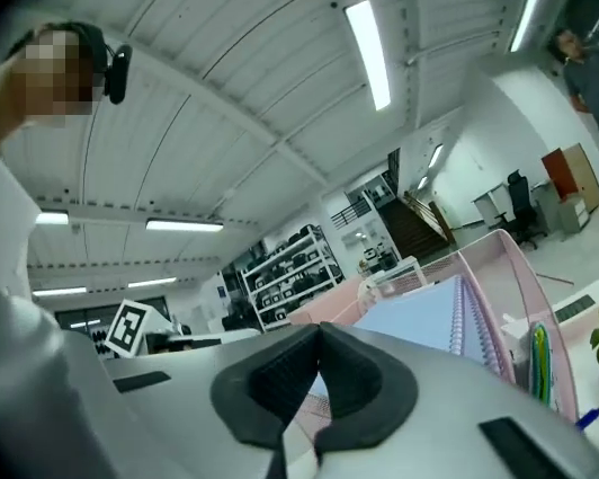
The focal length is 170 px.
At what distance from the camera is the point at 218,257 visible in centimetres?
482.9

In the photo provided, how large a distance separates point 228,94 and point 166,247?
3.230 meters

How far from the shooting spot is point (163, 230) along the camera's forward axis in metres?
2.696

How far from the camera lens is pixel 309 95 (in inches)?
61.73

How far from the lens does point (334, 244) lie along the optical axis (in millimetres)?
3202

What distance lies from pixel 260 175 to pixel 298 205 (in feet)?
3.980

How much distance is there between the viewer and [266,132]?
1.674 m

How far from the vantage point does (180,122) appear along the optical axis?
4.326 ft

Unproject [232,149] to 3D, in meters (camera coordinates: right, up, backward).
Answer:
(-0.852, 1.110, -1.934)

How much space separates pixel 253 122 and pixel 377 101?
132.9 cm

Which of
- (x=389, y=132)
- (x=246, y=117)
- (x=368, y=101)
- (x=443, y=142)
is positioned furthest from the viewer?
(x=443, y=142)

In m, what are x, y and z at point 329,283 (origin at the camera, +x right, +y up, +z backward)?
(0.508, -0.766, -2.863)

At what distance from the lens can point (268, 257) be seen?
3686 mm

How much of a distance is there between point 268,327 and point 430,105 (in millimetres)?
5537

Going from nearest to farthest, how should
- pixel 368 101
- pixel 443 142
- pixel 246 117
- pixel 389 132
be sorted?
pixel 246 117, pixel 368 101, pixel 389 132, pixel 443 142

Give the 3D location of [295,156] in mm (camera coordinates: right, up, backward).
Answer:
(-72, 1151, -2221)

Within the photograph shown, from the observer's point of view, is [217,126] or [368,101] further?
[368,101]

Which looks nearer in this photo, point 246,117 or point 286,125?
point 246,117

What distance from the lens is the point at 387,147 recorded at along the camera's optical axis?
104.38 inches

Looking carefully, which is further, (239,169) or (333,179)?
(333,179)

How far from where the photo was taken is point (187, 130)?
1433mm

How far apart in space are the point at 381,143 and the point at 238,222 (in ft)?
10.941

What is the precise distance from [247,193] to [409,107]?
3140 millimetres
